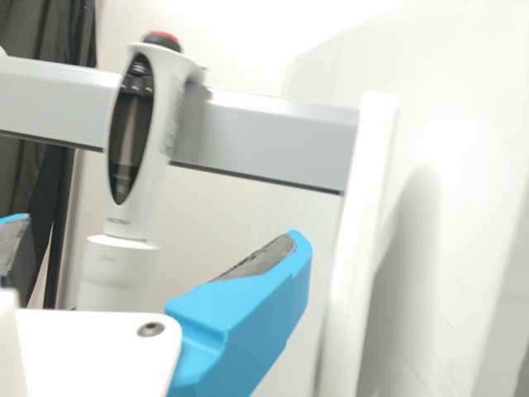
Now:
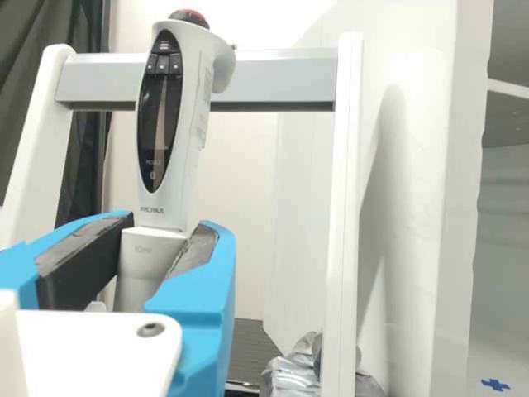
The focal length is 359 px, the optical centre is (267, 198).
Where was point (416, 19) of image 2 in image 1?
[476, 88]
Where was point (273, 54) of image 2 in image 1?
[266, 104]
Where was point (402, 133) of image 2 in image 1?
[430, 243]
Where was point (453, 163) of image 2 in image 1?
[501, 321]
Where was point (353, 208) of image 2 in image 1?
[350, 366]
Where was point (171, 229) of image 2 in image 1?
moved
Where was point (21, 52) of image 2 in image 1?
out of view
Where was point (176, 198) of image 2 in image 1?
moved
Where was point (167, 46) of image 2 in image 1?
moved
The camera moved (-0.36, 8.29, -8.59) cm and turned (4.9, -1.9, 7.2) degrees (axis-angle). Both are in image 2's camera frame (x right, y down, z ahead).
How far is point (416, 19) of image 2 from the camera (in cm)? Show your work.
Match in image 1: (476, 88)
Lens distortion: small
Corrected for the turn = (476, 88) rotated by (-4.9, 1.9, -7.2) degrees = (473, 93)
Disparity in y = 93 - 19 = 74 px
Pixels from centre = 93 - 198 = -105 px
Depth = (focal length * move down - pixels from centre * move ahead) / disparity = (359 * 8.29 - (-105) * (-8.59)) / 74 = (2976.11 - 901.95) / 74 = 2074.16 / 74 = 28.0 cm
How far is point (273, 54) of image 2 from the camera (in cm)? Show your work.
Match in image 1: (266, 104)
Lens distortion: small
Corrected for the turn = (266, 104) rotated by (-4.9, 1.9, -7.2) degrees = (268, 136)
Disparity in y = 136 - 54 = 82 px
Pixels from centre = 136 - 198 = -62 px
Depth = (focal length * move down - pixels from centre * move ahead) / disparity = (359 * 8.29 - (-62) * (-8.59)) / 82 = (2976.11 - 532.58) / 82 = 2443.53 / 82 = 29.8 cm
